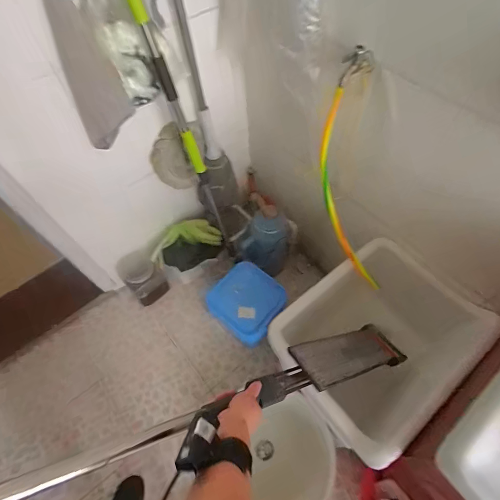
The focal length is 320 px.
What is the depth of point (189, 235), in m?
1.288
